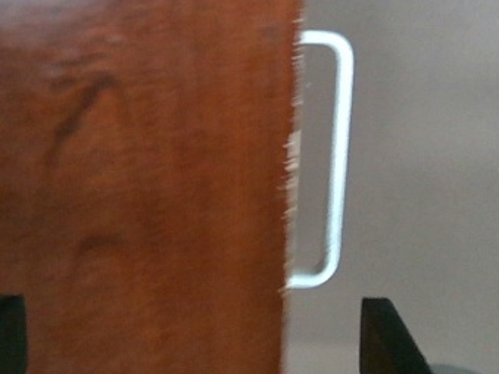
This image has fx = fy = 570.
Does the box at (62, 136) lie on the left-hand or right-hand side of the gripper? Left.
Forward distance along the gripper's pointing direction, fingertips to the box at (62, 136)? 142 mm.
